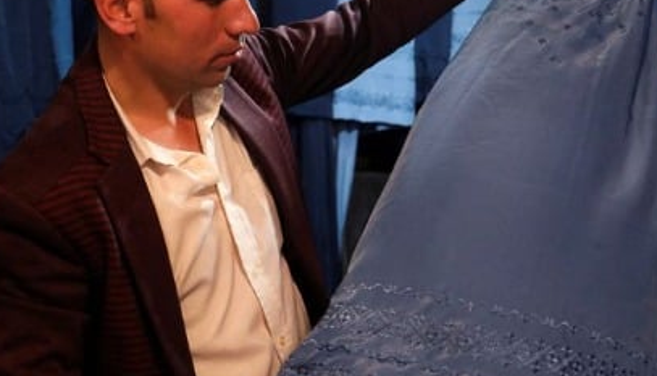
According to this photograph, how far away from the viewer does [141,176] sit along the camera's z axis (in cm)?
93

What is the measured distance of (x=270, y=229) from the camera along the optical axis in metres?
1.03

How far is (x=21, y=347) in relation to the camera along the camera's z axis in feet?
2.92

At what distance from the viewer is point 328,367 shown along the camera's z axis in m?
0.92

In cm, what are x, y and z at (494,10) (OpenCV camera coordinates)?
(16, -17, 101)

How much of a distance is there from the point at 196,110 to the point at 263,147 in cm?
8

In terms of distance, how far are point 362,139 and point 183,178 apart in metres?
0.66

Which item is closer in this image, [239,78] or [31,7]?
[239,78]

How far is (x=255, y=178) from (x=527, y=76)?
0.28 meters

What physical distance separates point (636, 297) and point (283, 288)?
0.34 m

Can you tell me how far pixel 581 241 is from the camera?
90 cm

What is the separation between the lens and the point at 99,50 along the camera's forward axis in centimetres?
97

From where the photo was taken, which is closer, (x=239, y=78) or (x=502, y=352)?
(x=502, y=352)

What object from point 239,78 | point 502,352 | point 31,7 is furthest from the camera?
point 31,7

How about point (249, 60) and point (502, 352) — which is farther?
point (249, 60)

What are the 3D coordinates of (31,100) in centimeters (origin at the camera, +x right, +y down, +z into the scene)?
(-38, -11, 140)

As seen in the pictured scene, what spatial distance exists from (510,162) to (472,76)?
10cm

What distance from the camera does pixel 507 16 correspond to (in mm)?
993

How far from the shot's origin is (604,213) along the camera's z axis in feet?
2.96

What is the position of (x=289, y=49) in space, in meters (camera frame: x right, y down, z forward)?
(-0.04, -0.15, 1.15)

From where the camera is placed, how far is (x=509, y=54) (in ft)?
3.16

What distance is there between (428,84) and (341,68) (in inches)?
11.9

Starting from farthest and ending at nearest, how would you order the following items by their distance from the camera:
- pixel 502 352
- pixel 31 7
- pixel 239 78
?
pixel 31 7 > pixel 239 78 > pixel 502 352
